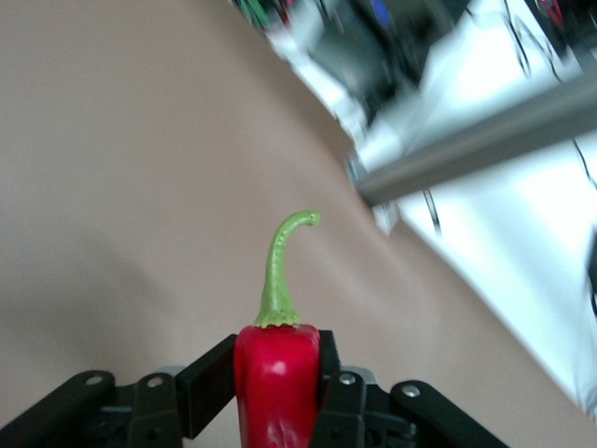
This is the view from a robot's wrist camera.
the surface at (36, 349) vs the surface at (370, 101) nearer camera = the surface at (36, 349)
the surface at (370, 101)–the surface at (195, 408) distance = 36.4cm
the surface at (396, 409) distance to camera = 10.6cm
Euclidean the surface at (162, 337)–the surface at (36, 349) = 7.0cm
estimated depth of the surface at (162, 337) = 24.4cm
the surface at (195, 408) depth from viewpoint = 9.4cm
